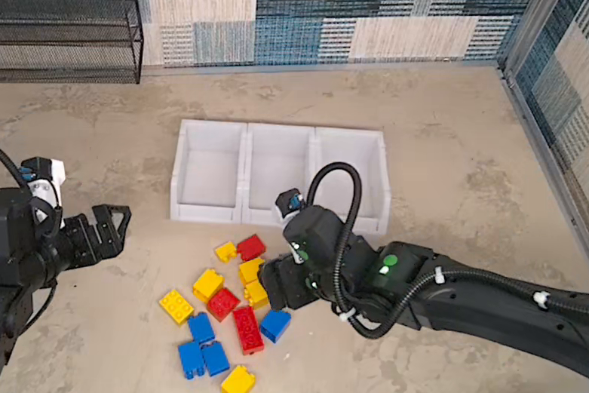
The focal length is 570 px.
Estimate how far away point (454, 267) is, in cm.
57.1
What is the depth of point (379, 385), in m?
0.832
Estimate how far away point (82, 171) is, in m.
1.066
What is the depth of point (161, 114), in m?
1.157
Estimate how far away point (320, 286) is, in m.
0.702
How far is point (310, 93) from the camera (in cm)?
119.3
